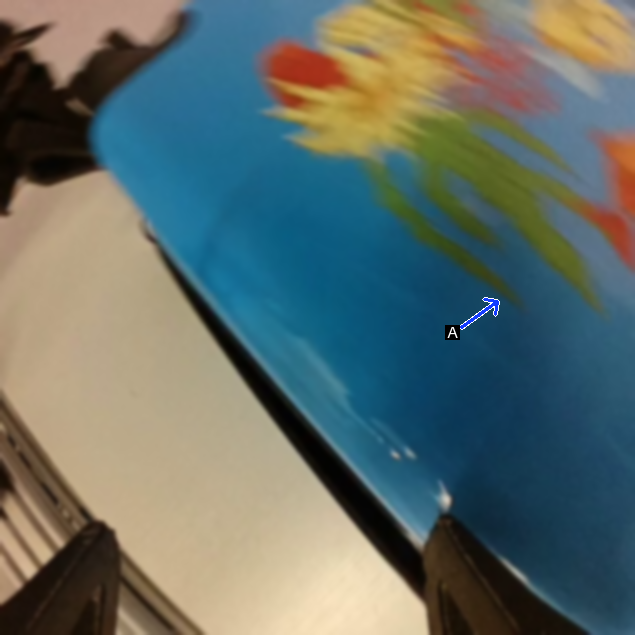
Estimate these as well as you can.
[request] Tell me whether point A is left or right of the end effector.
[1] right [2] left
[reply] [1]
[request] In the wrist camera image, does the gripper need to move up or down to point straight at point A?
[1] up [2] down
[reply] [1]
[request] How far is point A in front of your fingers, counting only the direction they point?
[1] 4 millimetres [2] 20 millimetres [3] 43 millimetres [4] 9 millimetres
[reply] [3]
